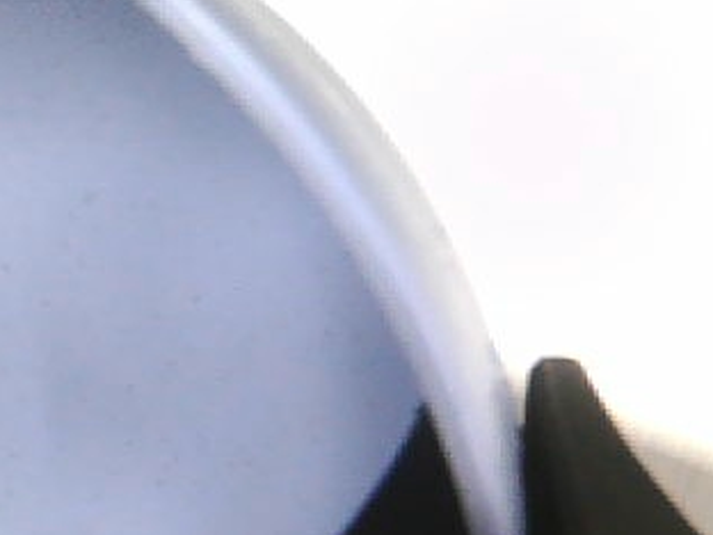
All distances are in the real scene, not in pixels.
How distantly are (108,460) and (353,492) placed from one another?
36 mm

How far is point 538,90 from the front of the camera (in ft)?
1.284

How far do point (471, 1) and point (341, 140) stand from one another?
0.268 m

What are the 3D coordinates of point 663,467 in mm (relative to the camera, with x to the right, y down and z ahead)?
(142, 93, 519)

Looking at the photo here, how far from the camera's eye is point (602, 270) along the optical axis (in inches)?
18.13

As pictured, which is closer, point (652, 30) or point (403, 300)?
point (403, 300)

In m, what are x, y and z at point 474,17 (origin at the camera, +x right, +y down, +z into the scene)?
(0.039, -0.084, 0.371)

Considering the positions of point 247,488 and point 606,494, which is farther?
point 247,488

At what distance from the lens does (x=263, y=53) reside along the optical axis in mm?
107

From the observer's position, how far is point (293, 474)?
15.6cm

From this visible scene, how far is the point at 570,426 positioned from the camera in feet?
0.321

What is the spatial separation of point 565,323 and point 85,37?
37.0 cm

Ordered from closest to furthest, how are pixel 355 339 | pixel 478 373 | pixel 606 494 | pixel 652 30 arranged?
pixel 606 494, pixel 478 373, pixel 355 339, pixel 652 30

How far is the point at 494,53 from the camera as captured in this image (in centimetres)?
38.1

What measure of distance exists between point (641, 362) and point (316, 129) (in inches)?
16.65

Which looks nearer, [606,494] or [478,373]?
[606,494]

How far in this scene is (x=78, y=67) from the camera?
14.7cm

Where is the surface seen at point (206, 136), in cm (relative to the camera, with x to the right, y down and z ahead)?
(-1.9, -1.7, 14.3)

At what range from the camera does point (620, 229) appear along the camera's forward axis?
1.445ft

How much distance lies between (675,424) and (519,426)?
457mm

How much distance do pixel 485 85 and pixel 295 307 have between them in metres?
0.258

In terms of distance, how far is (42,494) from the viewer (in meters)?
0.170

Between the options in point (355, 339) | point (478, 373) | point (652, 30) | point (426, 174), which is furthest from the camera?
point (426, 174)
